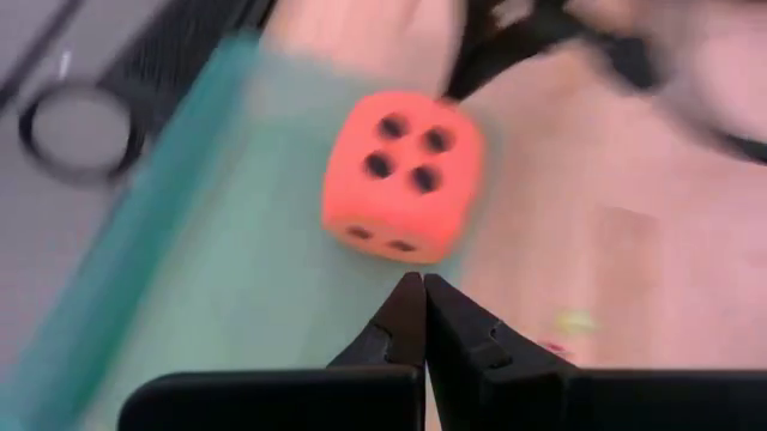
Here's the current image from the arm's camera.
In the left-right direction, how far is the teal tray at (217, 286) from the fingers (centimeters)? Left by 12 centimetres.
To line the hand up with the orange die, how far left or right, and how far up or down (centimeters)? Left by 0 centimetres and up by 1 centimetre.
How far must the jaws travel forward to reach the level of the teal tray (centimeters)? About 13 centimetres.
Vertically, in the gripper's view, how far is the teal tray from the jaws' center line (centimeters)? Down by 7 centimetres.
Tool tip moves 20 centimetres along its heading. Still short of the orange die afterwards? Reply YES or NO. NO.
